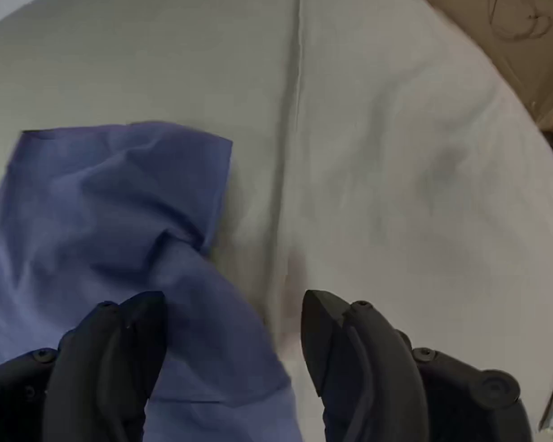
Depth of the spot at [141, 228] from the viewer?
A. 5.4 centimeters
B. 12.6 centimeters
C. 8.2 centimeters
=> B
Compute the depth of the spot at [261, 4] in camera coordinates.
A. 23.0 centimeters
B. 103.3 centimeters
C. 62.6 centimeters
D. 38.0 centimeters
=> A
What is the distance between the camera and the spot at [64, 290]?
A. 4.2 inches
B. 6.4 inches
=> A
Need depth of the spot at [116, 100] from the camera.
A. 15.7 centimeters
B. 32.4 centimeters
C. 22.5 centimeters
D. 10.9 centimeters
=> A
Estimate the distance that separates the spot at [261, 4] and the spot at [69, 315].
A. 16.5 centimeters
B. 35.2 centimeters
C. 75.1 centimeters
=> B
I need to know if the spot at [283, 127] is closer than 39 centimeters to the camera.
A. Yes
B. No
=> A
